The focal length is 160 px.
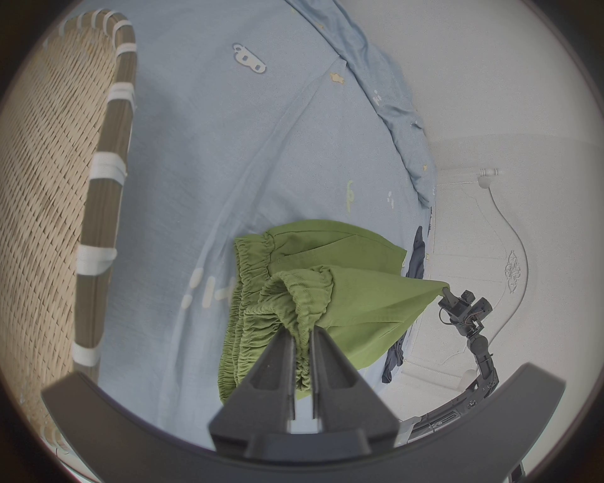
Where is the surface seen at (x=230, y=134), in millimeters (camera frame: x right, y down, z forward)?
(-63, -95, 121)

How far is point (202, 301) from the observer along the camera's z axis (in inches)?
4.46

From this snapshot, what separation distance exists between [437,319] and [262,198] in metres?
1.078

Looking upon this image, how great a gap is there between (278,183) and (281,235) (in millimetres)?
54

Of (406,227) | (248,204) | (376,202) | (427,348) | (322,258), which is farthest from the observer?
(427,348)

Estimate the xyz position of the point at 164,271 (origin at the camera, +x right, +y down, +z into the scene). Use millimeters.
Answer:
(-98, 21, 94)

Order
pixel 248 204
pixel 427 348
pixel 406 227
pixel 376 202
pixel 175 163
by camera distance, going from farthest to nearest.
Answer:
1. pixel 427 348
2. pixel 406 227
3. pixel 376 202
4. pixel 248 204
5. pixel 175 163

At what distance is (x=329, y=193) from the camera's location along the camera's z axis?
21.5cm

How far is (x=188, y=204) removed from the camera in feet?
0.343

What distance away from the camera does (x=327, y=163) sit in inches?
8.27

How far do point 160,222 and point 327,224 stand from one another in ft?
0.565

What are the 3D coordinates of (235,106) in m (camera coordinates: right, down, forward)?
(-0.063, -0.128, 0.121)

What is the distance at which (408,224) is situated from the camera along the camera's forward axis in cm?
50.7

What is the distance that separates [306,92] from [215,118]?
148mm

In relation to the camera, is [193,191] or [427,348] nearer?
[193,191]

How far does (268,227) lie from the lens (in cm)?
15.4

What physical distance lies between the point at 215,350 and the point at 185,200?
0.425 feet

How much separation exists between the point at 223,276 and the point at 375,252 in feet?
0.864

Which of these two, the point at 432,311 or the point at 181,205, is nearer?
the point at 181,205

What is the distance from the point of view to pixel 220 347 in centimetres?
12.2

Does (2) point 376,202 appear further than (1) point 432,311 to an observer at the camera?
No

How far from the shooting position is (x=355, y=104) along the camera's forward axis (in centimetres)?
26.8

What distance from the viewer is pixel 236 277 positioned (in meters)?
0.132
